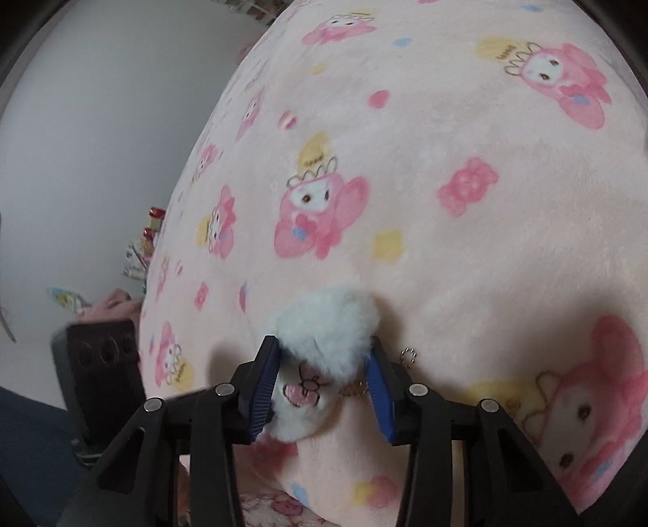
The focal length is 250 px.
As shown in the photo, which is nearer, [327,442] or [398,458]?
[398,458]

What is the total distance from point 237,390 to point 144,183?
186.0cm

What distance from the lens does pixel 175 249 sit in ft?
1.20

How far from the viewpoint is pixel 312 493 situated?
0.11 m

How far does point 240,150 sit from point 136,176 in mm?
1628

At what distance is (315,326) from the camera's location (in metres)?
0.12

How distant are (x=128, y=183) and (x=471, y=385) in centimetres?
193.1

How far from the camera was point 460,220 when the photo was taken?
9.9 centimetres

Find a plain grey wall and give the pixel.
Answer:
[101,122]

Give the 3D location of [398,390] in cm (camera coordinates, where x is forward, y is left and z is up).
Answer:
(7.9, -2.7, -4.0)

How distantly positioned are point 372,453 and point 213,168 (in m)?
0.39

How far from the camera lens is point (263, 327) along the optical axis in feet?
0.60

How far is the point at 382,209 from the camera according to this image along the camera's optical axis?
0.13 meters

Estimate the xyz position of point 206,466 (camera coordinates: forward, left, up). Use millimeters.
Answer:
(44, 28, -47)

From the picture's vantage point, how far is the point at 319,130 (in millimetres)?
175

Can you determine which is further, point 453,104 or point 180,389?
point 180,389

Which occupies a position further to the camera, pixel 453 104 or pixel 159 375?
pixel 159 375

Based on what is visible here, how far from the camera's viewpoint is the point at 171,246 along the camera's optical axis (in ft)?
1.26

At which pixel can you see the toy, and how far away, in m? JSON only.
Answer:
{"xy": [320, 349], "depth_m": 0.113}
